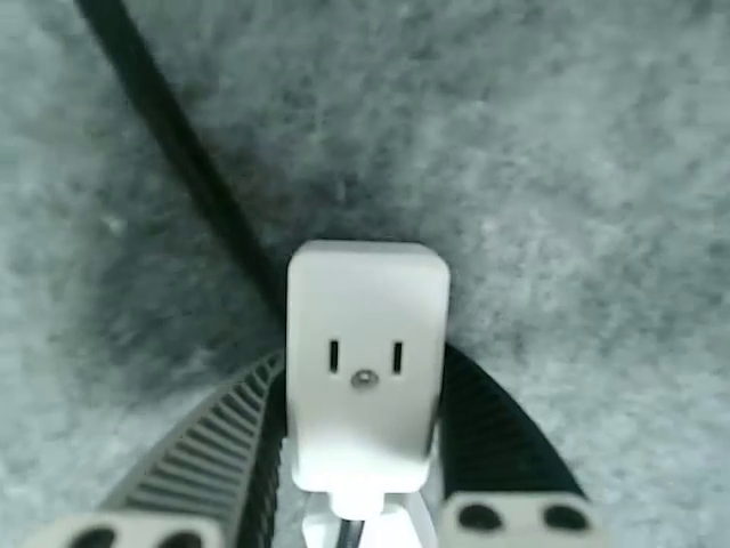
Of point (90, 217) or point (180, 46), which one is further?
point (90, 217)

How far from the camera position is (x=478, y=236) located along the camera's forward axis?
0.407ft

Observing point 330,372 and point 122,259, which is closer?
point 330,372

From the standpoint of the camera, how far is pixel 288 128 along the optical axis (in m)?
0.12

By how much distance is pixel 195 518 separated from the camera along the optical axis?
0.08 meters

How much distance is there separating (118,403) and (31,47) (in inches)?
3.98

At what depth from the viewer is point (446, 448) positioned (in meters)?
0.10

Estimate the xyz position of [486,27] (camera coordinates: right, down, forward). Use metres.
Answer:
(0.025, -0.051, 0.106)

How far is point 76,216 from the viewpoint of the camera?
0.14m

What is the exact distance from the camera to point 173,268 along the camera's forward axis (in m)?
0.14

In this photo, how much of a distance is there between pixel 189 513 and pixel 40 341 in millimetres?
105

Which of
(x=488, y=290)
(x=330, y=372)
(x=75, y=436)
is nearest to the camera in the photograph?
(x=330, y=372)

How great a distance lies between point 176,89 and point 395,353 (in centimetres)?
7.8

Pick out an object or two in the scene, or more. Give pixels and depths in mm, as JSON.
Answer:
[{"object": "white socket", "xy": [365, 298], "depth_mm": 103}]

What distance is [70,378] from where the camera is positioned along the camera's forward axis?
158 millimetres

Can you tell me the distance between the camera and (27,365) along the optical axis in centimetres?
15.8

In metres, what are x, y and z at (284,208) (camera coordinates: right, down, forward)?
(-0.019, -0.017, 0.127)

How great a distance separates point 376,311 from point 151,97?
0.07 m
